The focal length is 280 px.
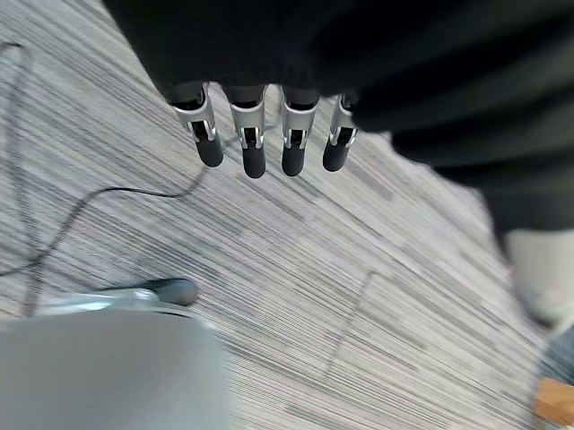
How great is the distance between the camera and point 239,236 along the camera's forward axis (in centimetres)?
58.5

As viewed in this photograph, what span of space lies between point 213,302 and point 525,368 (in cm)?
104.8

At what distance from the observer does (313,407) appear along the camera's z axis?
2.135 feet

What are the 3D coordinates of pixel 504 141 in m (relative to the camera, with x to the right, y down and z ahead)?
(0.056, -0.024, 0.074)

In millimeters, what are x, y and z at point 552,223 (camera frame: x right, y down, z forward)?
(88, -3, 95)

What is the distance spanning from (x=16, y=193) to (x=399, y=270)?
2.621 feet

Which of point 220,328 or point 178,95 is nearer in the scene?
point 178,95

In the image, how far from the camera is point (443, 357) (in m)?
0.799

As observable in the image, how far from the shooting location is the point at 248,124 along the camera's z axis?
14.1 centimetres

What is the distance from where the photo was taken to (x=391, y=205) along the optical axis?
73.6cm

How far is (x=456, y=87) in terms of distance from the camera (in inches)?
2.59

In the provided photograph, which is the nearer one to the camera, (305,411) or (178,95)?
(178,95)

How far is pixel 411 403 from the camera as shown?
0.755 m

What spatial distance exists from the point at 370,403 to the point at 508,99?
2.646ft

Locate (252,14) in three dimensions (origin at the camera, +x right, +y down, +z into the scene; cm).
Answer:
(-0.9, -4.6, 6.0)

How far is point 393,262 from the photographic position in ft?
2.418

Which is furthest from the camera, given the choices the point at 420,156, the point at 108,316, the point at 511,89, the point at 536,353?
the point at 536,353

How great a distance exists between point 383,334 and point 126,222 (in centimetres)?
64.1

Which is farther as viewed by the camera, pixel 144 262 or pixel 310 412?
pixel 310 412

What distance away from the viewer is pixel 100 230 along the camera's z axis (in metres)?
0.492

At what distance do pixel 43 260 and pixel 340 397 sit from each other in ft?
2.182

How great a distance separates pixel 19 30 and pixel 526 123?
0.701 m

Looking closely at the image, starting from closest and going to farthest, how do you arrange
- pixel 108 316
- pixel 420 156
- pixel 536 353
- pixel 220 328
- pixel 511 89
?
pixel 511 89 < pixel 420 156 < pixel 108 316 < pixel 220 328 < pixel 536 353
